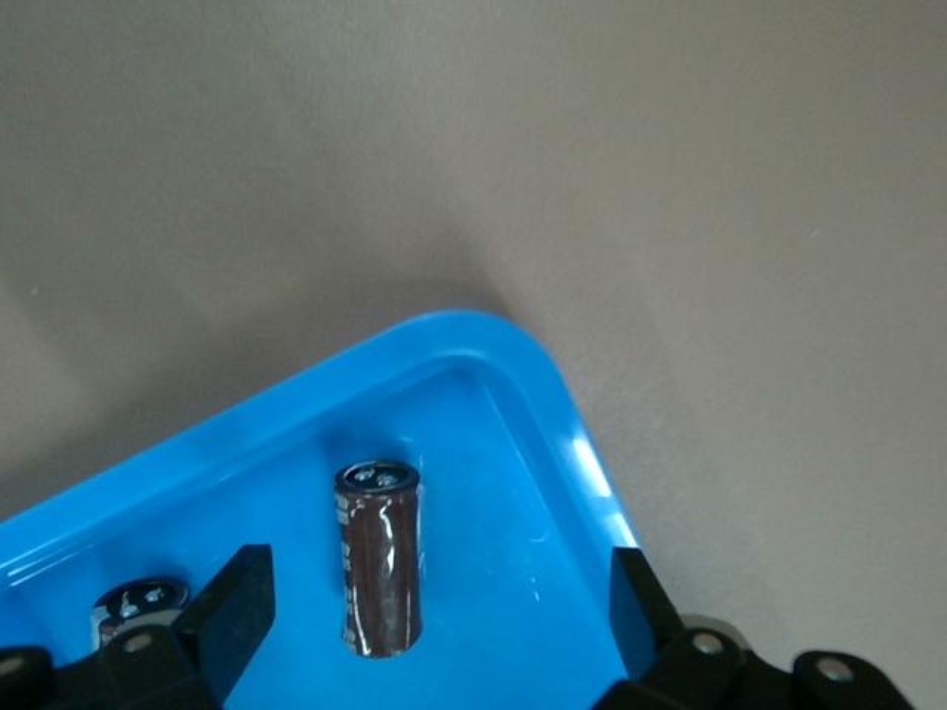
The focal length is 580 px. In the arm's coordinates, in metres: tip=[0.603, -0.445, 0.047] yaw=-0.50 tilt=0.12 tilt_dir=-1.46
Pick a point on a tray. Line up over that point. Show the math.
Tray: at (455, 395)
Going straight down, the gripper lands at: (440, 503)
Error right in the image ≈ 0.006 m
Error up in the image ≈ 0.041 m
Image right, in the arm's axes = (cos(yaw), sin(yaw)) = (cos(-0.50), sin(-0.50)) = (0.878, -0.479)
Image up, in the arm's axes = (-sin(yaw), cos(yaw)) = (0.479, 0.878)
Move = error right * image right + error up * image up = 0.006 * (0.878, -0.479) + 0.041 * (0.479, 0.878) = (0.025, 0.033) m
Target = tip + move = (0.603, -0.445) + (0.025, 0.033) = (0.628, -0.412) m
Length of the move = sqrt(0.025^2 + 0.033^2) = 0.041 m
Lined up before moving (within 0.02 m)? 0.041 >= 0.02, so no
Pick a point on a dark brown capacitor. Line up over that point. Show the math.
Dark brown capacitor: at (376, 494)
Going straight down, the gripper lands at: (440, 503)
Error right in the image ≈ -0.019 m
Error up in the image ≈ 0.017 m
Image right, in the arm's axes = (cos(yaw), sin(yaw)) = (cos(-0.50), sin(-0.50)) = (0.878, -0.479)
Image up, in the arm's axes = (-sin(yaw), cos(yaw)) = (0.479, 0.878)
Move = error right * image right + error up * image up = -0.019 * (0.878, -0.479) + 0.017 * (0.479, 0.878) = (-0.009, 0.024) m
Target = tip + move = (0.603, -0.445) + (-0.009, 0.024) = (0.594, -0.421) m
Length of the move = sqrt((-0.009)^2 + 0.024^2) = 0.026 m
Lined up before moving (within 0.02 m)? 0.026 >= 0.02, so no
